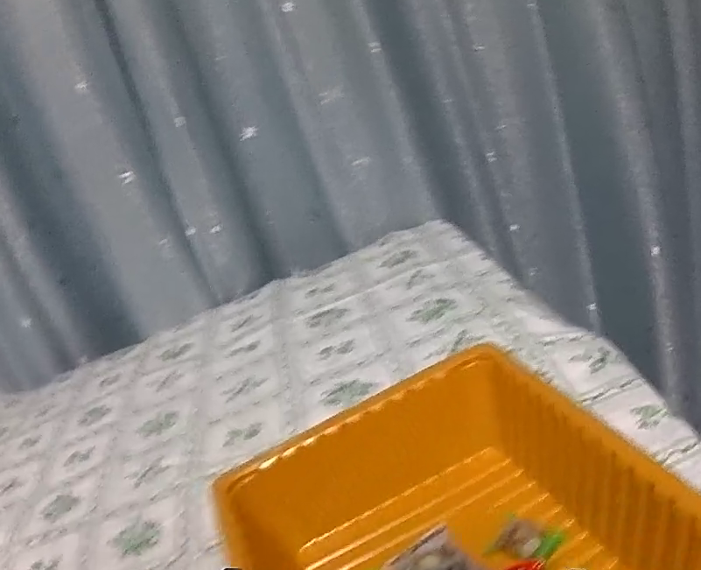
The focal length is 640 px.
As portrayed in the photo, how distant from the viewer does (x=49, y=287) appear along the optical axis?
943 millimetres

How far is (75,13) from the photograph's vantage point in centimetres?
76.2

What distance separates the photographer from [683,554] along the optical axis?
0.839ft

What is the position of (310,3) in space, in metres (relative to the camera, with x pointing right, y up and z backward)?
(-0.058, 0.380, -0.823)

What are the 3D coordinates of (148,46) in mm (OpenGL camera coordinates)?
(-267, 326, -808)

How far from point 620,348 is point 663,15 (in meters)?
0.583

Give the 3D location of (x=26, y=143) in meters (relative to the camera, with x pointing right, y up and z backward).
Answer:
(-0.487, 0.235, -0.897)

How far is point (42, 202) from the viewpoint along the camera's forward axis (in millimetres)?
926

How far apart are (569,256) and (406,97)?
38.5 centimetres

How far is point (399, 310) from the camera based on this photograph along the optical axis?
0.685 m

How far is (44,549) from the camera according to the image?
51.9 cm

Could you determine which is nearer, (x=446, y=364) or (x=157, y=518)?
(x=446, y=364)

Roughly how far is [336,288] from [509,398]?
1.379 feet

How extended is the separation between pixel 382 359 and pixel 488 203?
1.597 ft

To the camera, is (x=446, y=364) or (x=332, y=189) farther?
(x=332, y=189)

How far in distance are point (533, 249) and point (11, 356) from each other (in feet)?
2.805

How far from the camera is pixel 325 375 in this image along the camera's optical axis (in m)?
0.613

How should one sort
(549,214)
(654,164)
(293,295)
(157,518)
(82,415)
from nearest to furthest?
(157,518) < (82,415) < (293,295) < (654,164) < (549,214)

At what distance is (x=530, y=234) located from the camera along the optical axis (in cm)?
103.4

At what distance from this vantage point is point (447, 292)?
0.683m

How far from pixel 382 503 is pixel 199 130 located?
2.058ft

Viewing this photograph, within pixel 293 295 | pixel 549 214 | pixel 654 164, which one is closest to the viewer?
pixel 293 295
